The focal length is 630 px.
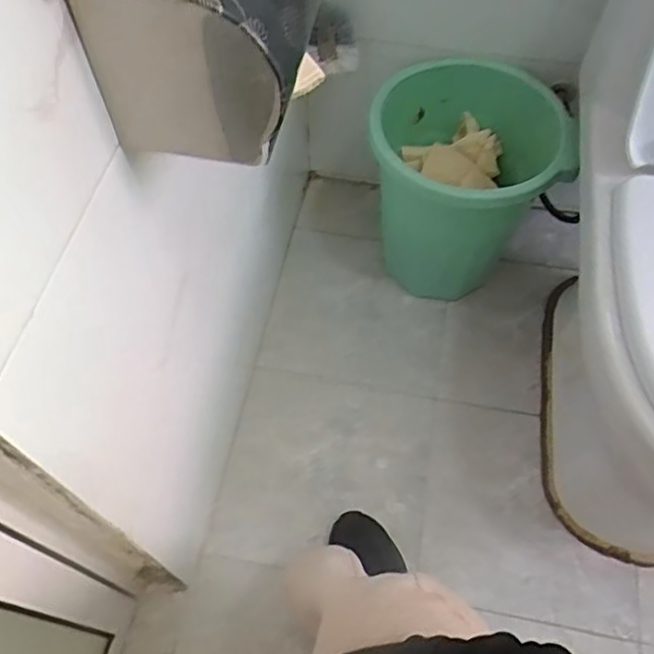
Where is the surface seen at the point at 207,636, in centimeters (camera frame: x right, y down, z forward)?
(-15.9, 41.1, 83.6)

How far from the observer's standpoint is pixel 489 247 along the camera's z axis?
3.193 feet

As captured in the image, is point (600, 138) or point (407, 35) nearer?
point (600, 138)

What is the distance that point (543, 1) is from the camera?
85.8 centimetres

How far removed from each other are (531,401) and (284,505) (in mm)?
418

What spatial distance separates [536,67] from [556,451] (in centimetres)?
56.8

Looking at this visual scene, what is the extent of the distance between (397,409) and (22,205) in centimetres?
74.0

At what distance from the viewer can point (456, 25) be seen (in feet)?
3.209

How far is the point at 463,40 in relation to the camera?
3.209 ft

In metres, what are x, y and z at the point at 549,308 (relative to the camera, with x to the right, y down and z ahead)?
(0.384, -0.033, 1.090)

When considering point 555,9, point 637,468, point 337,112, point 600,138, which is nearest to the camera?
point 637,468

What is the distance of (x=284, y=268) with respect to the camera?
1123 millimetres

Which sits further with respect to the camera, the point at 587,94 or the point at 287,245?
the point at 287,245

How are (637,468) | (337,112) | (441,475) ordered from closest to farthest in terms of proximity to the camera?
(637,468) → (441,475) → (337,112)

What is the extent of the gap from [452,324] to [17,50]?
84.6cm

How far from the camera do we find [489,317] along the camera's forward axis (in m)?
1.072

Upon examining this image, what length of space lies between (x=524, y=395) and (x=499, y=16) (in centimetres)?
57.1

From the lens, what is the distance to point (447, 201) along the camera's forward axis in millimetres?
880

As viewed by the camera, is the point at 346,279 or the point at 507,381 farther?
the point at 346,279

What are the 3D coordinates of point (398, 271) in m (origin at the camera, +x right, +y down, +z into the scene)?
(0.123, -0.096, 1.088)

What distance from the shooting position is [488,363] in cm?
103.6

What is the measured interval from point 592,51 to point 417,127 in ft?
0.897

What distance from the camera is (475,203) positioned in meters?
0.852
